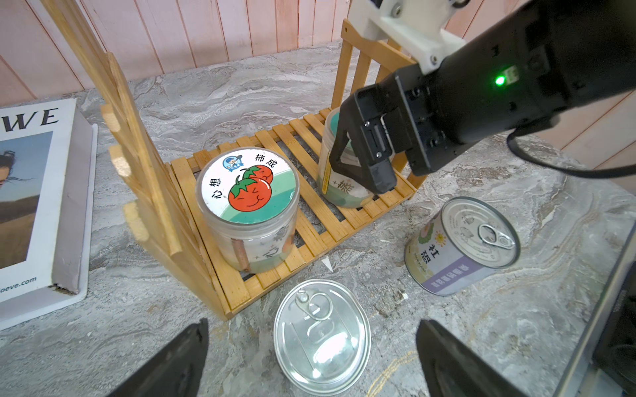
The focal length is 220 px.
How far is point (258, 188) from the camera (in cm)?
17.9
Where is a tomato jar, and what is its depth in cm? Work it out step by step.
Pixel: (248, 184)
Edge pixels: (229, 152), (281, 262)
Size in pixels = √((281 - 229)² + (262 - 152)²) = 122 px
Physical size ≈ 11.0 cm
Depth = focal length · physical size / size in pixels = 220 · 11.0 / 122 = 19.8 cm
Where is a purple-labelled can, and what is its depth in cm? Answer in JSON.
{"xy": [467, 244], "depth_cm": 20.6}
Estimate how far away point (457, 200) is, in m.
0.23
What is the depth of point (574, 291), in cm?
28.0
